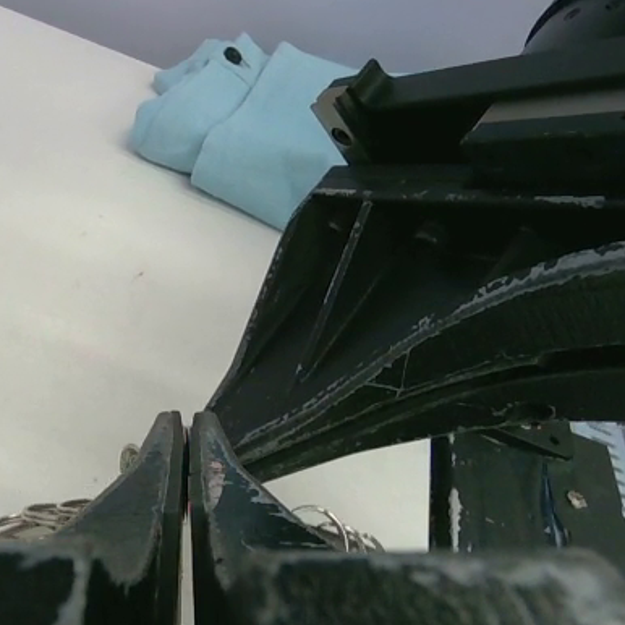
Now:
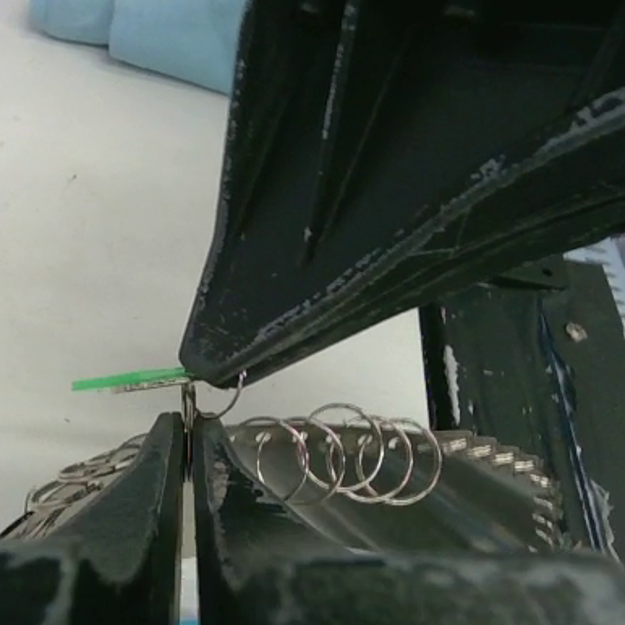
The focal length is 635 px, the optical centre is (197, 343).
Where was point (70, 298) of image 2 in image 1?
[118, 374]
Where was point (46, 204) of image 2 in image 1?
[112, 291]
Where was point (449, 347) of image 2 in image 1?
[455, 490]
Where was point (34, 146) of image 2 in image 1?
[111, 242]
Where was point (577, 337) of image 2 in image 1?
[577, 505]
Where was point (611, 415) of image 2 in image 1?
hidden
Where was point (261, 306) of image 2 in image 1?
moved
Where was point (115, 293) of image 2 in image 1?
[159, 379]
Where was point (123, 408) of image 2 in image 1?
hidden
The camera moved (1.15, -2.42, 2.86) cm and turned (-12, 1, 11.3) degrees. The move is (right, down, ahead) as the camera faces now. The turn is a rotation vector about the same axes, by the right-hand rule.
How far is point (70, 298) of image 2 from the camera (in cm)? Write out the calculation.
In image 1: (118, 374)
Lens distortion: small
Corrected for the turn = (118, 374) rotated by (12, -1, -11.3) degrees = (100, 257)
Parallax in y = 257 - 298 = -41 px
Pixels from centre = 257 - 343 = -86 px
Depth = (focal length × move down - pixels from centre × move ahead) / parallax = (635 × (-2.42) - (-86) × 2.86) / (-41) = (-1536.7 - (-245.96)) / (-41) = -1290.74 / (-41) = 31.5 cm
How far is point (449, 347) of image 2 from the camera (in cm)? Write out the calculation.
In image 1: (455, 490)
Lens distortion: small
Corrected for the turn = (455, 490) rotated by (12, -1, -11.3) degrees = (448, 304)
Parallax in y = 304 - 347 = -43 px
Pixels from centre = 304 - 343 = -39 px
Depth = (focal length × move down - pixels from centre × move ahead) / parallax = (635 × (-2.42) - (-39) × 2.86) / (-43) = (-1536.7 - (-111.54)) / (-43) = -1425.16 / (-43) = 33.1 cm
